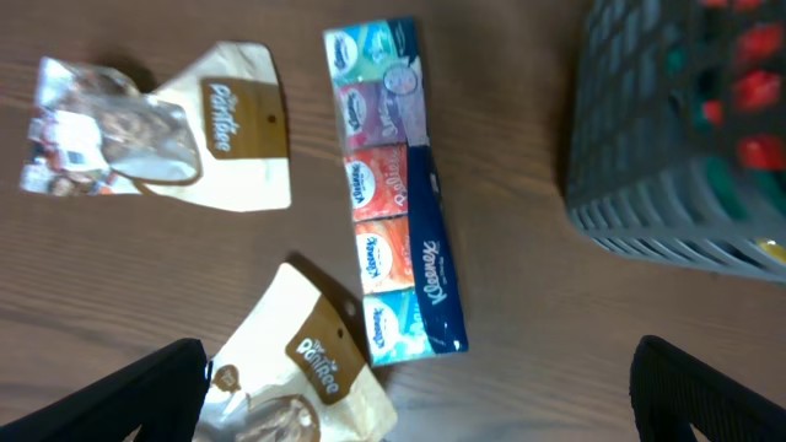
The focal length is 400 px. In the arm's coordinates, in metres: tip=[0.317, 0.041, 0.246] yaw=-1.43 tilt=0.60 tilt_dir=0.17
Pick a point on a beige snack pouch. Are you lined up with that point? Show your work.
Beige snack pouch: pixel (296, 392)
Spot straight below the gripper: (397, 306)
Error right in the picture ≈ -0.080 m
Error up in the picture ≈ -0.070 m
Picture right, in the arm's axes = (cos(yaw), sin(yaw)) = (cos(-1.43), sin(-1.43)) = (0.140, -0.990)
Picture up, in the arm's axes = (-sin(yaw), cos(yaw)) = (0.990, 0.140)
Move = error right × picture right + error up × picture up = -0.080 × (0.140, -0.990) + (-0.070) × (0.990, 0.140) = (-0.081, 0.069) m
Target = tip + move = (0.317, 0.041) + (-0.081, 0.069) = (0.236, 0.110) m
Distance to move = √((-0.081)² + 0.069²) = 0.106 m
Lined up (within 0.02 m)? 0.106 ≥ 0.02, so no
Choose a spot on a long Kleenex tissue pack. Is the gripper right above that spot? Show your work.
Long Kleenex tissue pack: pixel (413, 314)
Spot straight below the gripper: (397, 306)
Error right in the picture ≈ 0.011 m
Error up in the picture ≈ -0.006 m
Picture right, in the arm's axes = (cos(yaw), sin(yaw)) = (cos(-1.43), sin(-1.43)) = (0.140, -0.990)
Picture up, in the arm's axes = (-sin(yaw), cos(yaw)) = (0.990, 0.140)
Move = error right × picture right + error up × picture up = 0.011 × (0.140, -0.990) + (-0.006) × (0.990, 0.140) = (-0.004, -0.012) m
Target = tip + move = (0.317, 0.041) + (-0.004, -0.012) = (0.313, 0.029) m
Distance to move = √((-0.004)² + (-0.012)²) = 0.013 m
Lined up (within 0.02 m)? 0.013 < 0.02, so yes
